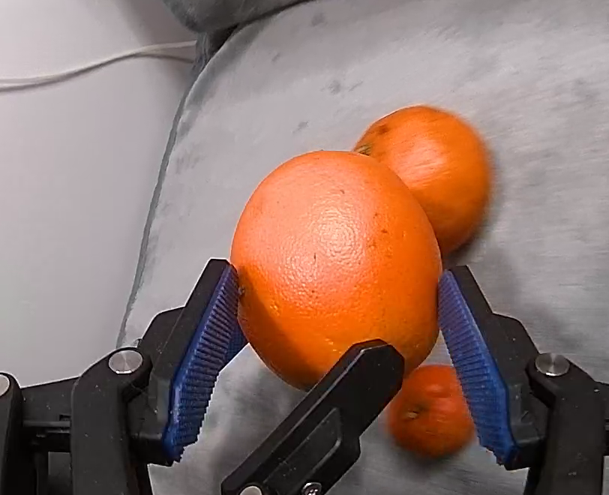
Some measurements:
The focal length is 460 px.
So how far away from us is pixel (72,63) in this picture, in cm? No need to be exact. about 32 centimetres
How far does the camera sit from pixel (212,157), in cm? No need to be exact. about 35 centimetres
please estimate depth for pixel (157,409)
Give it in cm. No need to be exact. about 8 centimetres
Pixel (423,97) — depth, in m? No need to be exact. about 0.24 metres
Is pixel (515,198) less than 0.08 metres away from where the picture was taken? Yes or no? no
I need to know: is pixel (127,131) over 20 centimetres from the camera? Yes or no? yes
